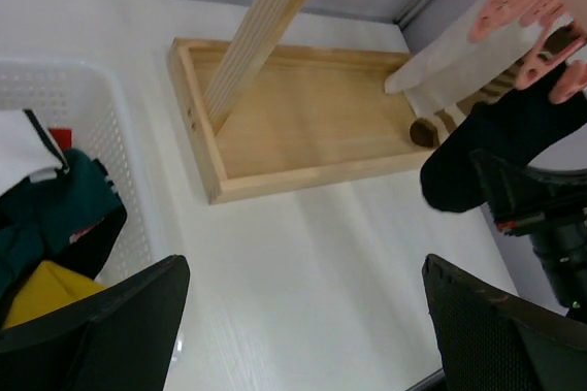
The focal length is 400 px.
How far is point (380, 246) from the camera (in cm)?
68.2
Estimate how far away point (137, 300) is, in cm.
10.9
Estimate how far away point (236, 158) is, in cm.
60.0
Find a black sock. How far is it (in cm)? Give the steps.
Position in the image: (516, 127)
Edges: (475, 106), (519, 164)
Size in the image = √((519 - 475)² + (164 - 106)²) = 73 px
Actual size ≈ 8.2 cm
Depth = focal length × actual size / size in the image = 400 × 8.2 / 73 = 44.9 cm
